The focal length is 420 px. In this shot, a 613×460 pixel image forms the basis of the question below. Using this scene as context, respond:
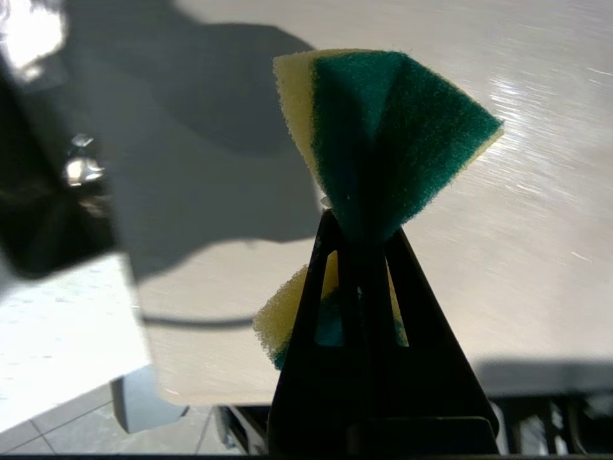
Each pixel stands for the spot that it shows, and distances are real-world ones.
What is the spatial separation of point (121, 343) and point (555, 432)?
1.900 ft

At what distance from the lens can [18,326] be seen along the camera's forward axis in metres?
0.300

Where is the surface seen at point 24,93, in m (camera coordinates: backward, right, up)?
(-0.444, -0.295, 0.143)

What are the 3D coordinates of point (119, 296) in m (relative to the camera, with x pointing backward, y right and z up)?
(-0.320, -0.143, -0.051)

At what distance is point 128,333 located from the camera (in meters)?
0.331

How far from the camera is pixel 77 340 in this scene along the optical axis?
1.044ft

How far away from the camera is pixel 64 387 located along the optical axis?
0.323 metres

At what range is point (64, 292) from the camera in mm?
305

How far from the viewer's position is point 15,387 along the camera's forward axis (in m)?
0.310

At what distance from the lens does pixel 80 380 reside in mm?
326

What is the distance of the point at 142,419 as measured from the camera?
40.77 inches

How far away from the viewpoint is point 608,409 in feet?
1.667

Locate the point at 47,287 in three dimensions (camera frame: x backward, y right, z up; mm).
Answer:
(-301, -185, -41)
